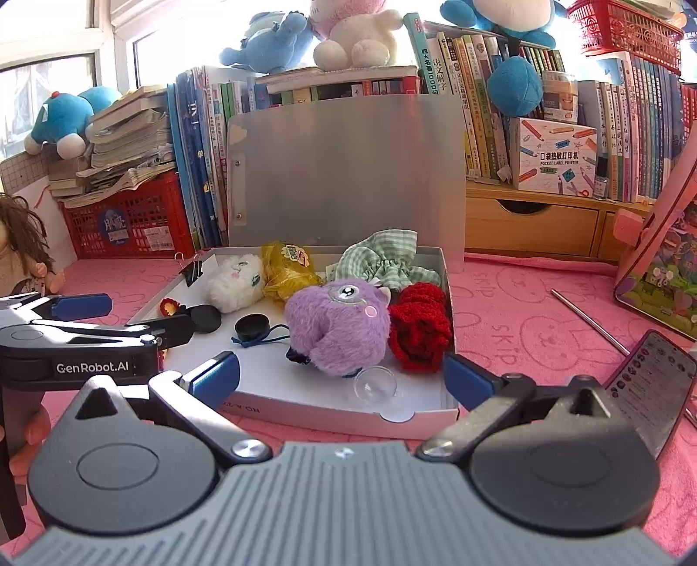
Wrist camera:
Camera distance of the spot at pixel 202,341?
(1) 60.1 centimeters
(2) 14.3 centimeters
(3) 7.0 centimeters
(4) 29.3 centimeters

4

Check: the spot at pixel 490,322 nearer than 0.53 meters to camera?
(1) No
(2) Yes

2

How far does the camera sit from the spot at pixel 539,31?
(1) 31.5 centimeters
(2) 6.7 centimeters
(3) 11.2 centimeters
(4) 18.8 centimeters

1

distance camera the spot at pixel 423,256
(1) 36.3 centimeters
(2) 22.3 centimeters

1

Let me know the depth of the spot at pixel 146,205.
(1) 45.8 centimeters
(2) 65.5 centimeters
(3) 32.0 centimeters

1

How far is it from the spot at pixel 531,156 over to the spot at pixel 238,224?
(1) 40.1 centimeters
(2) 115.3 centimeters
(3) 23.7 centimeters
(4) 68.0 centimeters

1

